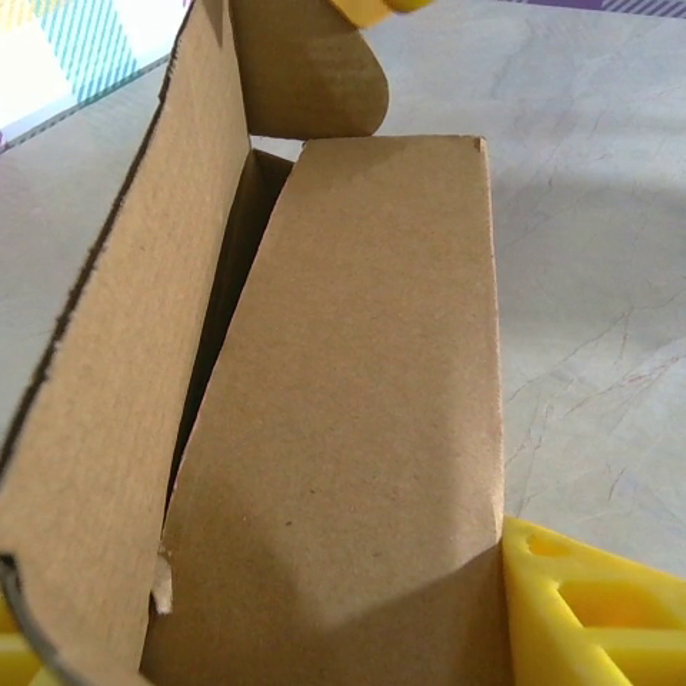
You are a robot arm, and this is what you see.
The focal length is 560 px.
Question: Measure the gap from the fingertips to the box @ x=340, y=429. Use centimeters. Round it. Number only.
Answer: 2

